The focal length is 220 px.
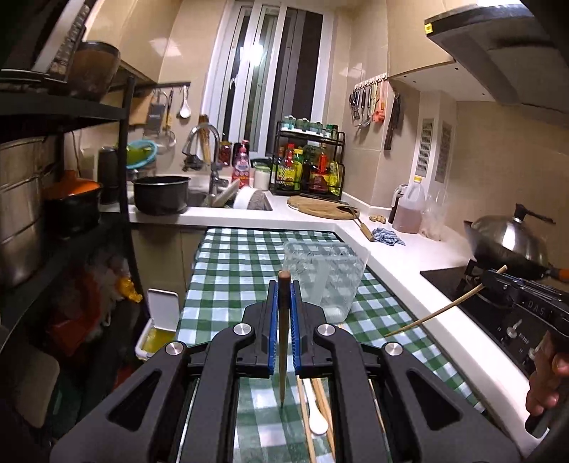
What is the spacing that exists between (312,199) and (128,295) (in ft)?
3.223

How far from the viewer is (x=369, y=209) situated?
0.986 metres

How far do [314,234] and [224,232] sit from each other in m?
0.332

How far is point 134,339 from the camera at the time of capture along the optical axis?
0.642 meters

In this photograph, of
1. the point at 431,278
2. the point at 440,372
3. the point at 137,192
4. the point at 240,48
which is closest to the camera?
the point at 440,372

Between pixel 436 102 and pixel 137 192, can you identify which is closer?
pixel 137 192

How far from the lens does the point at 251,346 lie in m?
0.073

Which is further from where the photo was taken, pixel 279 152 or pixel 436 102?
pixel 279 152

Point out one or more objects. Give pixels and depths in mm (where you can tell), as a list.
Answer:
- dark brown wooden chopstick (283,338)
- green-and-white checked tablecloth (228,271): 532 mm
- white spoon (317,420)

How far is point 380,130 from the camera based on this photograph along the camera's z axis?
879mm

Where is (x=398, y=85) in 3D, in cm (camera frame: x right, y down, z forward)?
(54.6, -70.3, 77.2)

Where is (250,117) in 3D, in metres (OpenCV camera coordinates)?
(-0.222, -0.730, 1.253)

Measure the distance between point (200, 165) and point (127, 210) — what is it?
50.5cm

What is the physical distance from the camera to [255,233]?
773mm

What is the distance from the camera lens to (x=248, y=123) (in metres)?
1.269

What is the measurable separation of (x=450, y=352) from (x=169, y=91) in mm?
1630

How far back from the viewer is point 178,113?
1045 millimetres

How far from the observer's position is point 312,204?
98.7 cm
